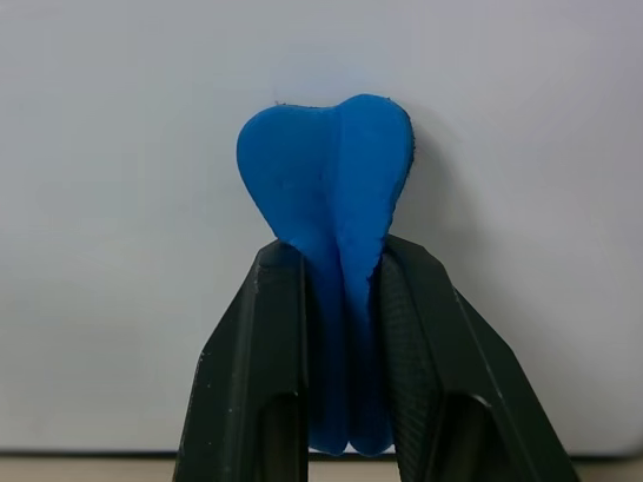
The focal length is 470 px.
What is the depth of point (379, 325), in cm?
8.2
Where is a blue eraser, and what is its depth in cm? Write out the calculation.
Position in the image: (324, 170)
Edges: (325, 109), (325, 450)
Span in pixels = 450 − 109 = 341 px
Real span ≈ 6.3 cm
Depth = focal length × real span / span in pixels = 470 × 6.3 / 341 = 8.7 cm
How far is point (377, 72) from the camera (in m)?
0.10
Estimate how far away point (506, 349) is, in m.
0.07
